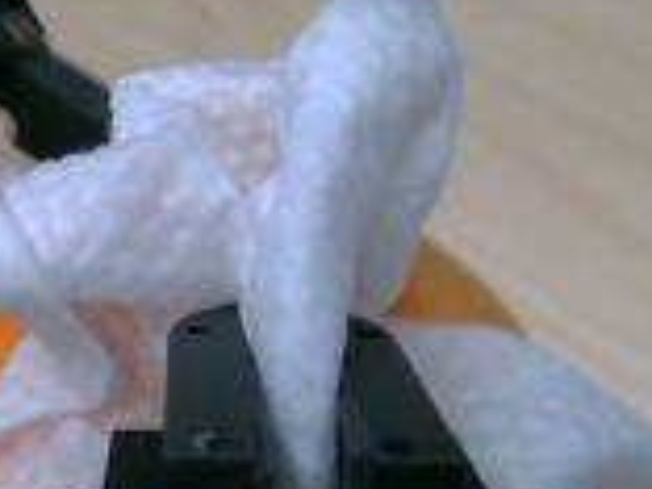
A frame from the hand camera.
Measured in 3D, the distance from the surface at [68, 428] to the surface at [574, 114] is 21 centimeters.
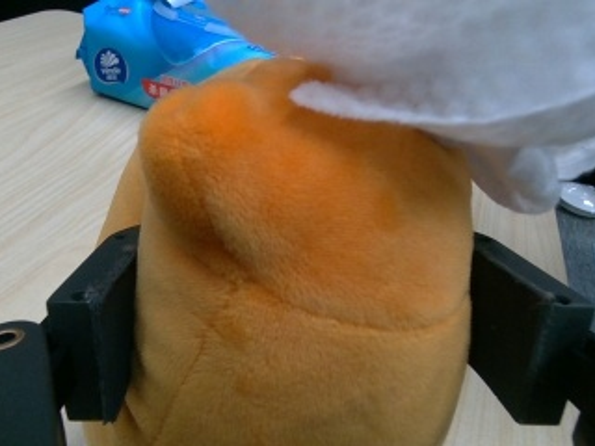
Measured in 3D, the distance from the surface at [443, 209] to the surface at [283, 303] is 3 centimeters.
